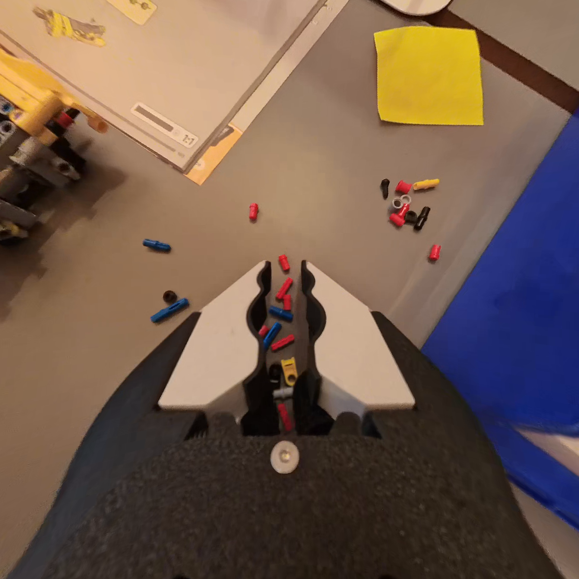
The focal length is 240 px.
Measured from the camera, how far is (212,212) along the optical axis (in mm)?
166

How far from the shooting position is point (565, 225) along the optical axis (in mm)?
106

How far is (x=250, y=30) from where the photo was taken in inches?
7.19

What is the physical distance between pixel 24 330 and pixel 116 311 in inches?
2.27

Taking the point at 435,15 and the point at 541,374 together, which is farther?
the point at 435,15

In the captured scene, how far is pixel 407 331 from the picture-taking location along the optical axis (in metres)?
0.157

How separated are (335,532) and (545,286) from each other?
0.370ft

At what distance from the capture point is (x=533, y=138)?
17.6 cm

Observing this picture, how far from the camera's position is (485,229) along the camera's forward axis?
0.548 feet

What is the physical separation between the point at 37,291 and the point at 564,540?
35.5cm

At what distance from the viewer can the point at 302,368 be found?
0.500ft

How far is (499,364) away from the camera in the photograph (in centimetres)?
8.9

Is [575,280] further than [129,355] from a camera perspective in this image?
No

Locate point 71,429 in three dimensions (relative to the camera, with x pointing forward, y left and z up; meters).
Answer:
(0.146, 0.131, -0.084)

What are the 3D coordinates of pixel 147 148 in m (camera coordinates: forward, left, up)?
(0.170, 0.099, 0.099)

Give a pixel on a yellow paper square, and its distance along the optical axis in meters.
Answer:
(429, 75), 0.179 meters

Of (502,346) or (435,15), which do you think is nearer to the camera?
(502,346)

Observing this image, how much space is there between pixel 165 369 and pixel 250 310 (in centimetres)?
3.5
